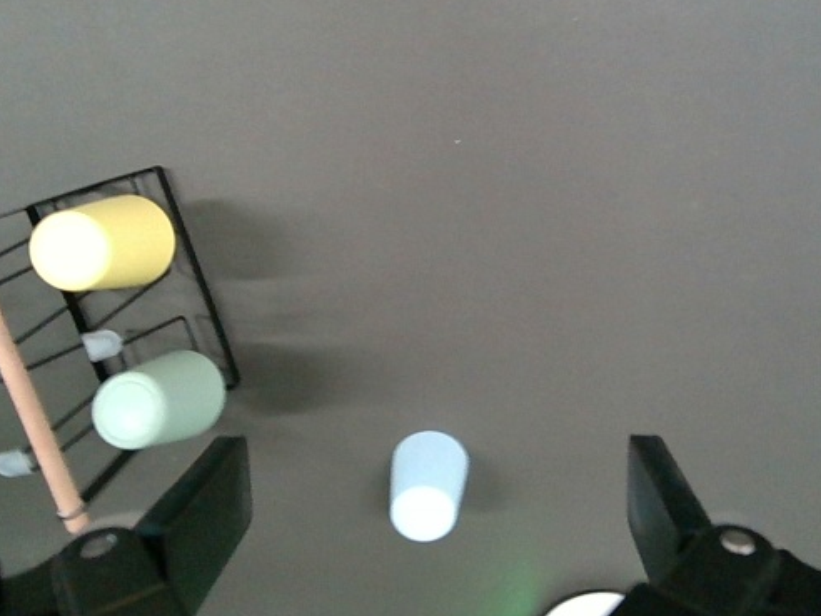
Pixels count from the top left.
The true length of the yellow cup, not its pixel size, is 10.5 cm.
